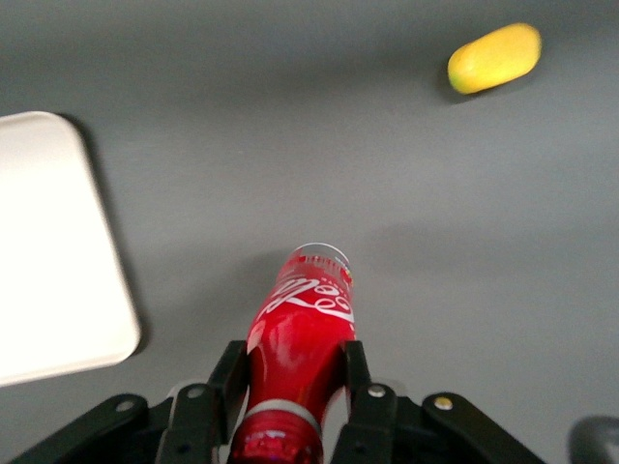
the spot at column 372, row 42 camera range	35.8 cm
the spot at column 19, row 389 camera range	40.4 cm
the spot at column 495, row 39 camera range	32.3 cm
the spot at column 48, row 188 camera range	36.7 cm
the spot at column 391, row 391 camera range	10.6 cm
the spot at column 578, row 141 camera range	37.5 cm
